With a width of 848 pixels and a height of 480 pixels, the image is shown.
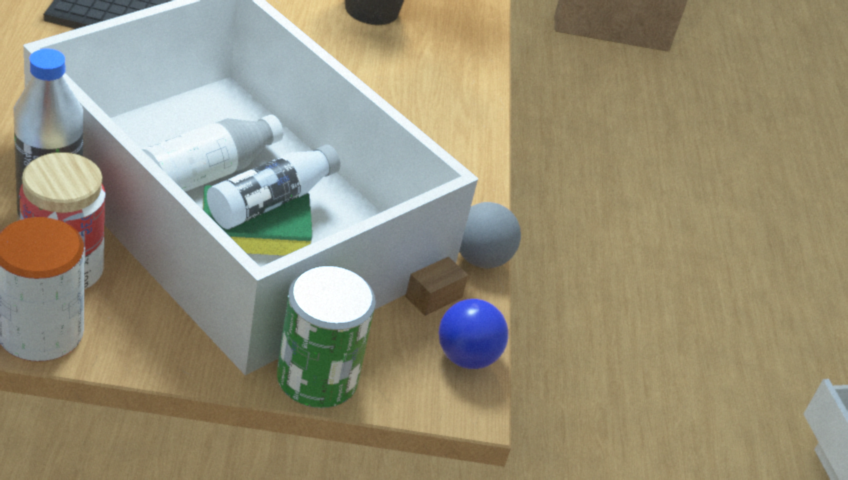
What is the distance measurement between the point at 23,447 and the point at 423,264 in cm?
117.8

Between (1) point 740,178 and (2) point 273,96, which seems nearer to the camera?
(2) point 273,96

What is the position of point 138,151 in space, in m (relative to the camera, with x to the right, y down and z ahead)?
(-0.259, -0.080, 1.200)

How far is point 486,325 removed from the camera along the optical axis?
119.8 cm

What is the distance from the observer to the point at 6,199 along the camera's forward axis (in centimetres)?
129.7

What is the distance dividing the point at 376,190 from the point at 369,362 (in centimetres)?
22.0

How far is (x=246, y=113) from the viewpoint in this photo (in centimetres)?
145.8

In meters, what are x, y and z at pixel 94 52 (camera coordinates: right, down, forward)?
(-0.333, -0.190, 1.339)

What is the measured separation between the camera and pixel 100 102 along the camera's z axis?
1.39m

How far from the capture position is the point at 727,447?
2481 millimetres

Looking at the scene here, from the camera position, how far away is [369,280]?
48.55 inches

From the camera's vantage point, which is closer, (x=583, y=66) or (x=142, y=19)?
(x=142, y=19)

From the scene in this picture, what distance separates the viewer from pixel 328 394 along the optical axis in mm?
1156

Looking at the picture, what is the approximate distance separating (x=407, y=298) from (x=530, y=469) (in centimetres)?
114.2

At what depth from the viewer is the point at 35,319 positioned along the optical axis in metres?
1.11

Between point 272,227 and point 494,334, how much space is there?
0.817ft

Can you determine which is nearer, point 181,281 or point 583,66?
point 181,281

